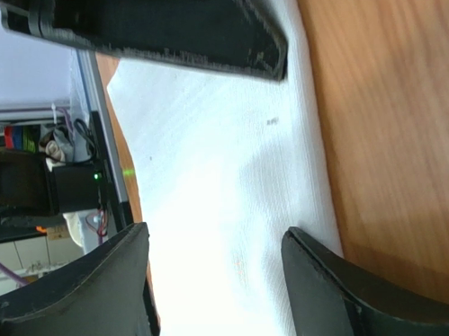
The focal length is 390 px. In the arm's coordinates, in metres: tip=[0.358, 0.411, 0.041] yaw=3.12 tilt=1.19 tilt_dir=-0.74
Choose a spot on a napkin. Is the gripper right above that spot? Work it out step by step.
Napkin: at (228, 197)
Where the gripper would land: (272, 221)
Error right in the picture ≈ -0.040 m
Error up in the picture ≈ 0.001 m
Picture right, in the arm's axes = (cos(yaw), sin(yaw)) = (cos(3.12), sin(3.12)) = (-1.000, 0.022)
Picture up, in the arm's axes = (-sin(yaw), cos(yaw)) = (-0.022, -1.000)
Move = error right × picture right + error up × picture up = -0.040 × (-1.000, 0.022) + 0.001 × (-0.022, -1.000) = (0.040, -0.002) m
New position = tip + move = (0.358, 0.411) + (0.040, -0.002) = (0.398, 0.409) m
Length of the move = √(0.040² + (-0.002)²) = 0.040 m
Lined up (within 0.02 m)? 0.040 ≥ 0.02, so no
